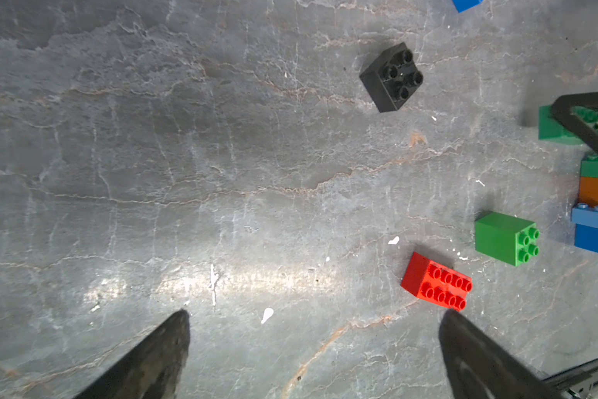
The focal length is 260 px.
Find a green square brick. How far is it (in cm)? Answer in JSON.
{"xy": [507, 235], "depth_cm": 24.0}
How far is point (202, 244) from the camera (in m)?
0.157
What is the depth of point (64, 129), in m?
0.124
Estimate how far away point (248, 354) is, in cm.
17.8
